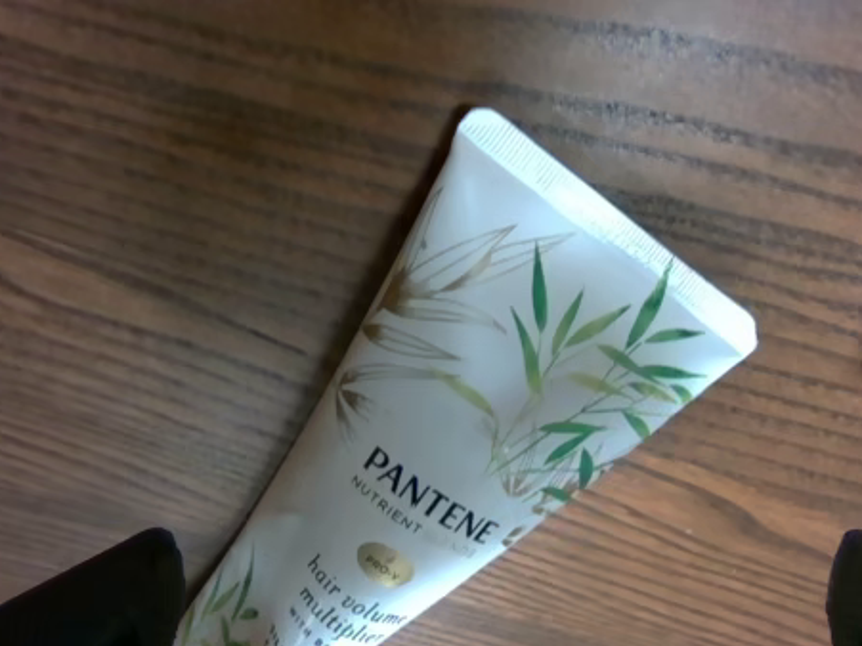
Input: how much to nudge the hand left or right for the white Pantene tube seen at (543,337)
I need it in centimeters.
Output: Right by 1.1 cm.
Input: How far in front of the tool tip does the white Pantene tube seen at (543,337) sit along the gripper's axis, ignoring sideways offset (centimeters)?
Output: About 4.3 cm.
